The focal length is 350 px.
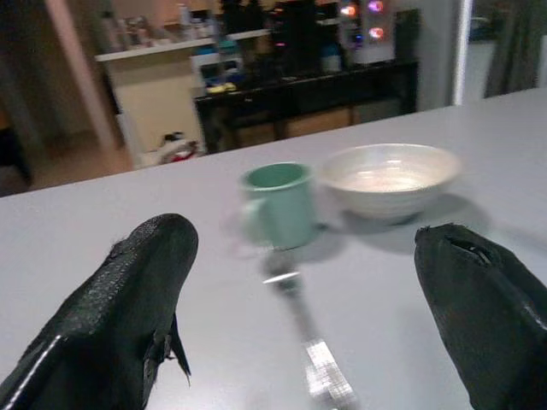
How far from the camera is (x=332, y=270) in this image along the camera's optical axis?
0.348 m

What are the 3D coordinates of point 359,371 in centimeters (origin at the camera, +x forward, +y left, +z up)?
(24.2, -5.8, -11.7)

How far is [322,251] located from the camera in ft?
1.241

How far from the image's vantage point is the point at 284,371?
0.251 metres

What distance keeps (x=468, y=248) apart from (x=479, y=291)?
1.1cm

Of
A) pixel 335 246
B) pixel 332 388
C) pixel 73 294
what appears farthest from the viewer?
pixel 335 246

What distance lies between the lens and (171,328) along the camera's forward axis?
0.084 m

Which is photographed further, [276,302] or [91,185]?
[91,185]

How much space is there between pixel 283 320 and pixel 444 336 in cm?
22.0

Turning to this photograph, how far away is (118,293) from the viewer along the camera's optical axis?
0.205ft

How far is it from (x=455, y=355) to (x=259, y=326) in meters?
0.227

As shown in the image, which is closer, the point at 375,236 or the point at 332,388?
the point at 332,388

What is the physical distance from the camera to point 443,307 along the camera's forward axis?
0.086 metres

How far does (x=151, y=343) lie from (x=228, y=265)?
309 mm

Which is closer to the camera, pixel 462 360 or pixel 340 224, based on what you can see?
pixel 462 360

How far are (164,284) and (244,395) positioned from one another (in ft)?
0.641

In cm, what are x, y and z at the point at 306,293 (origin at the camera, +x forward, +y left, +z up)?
(32.1, -2.8, -8.2)

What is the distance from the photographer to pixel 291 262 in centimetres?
36.6

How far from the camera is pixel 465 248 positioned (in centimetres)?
8.0

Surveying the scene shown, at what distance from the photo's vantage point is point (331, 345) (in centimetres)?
26.5

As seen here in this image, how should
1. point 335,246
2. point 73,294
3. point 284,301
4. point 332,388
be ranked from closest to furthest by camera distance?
point 73,294 → point 332,388 → point 284,301 → point 335,246

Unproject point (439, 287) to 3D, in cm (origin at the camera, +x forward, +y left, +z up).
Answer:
(8.8, -4.1, -2.1)

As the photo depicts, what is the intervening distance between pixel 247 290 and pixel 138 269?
276 millimetres
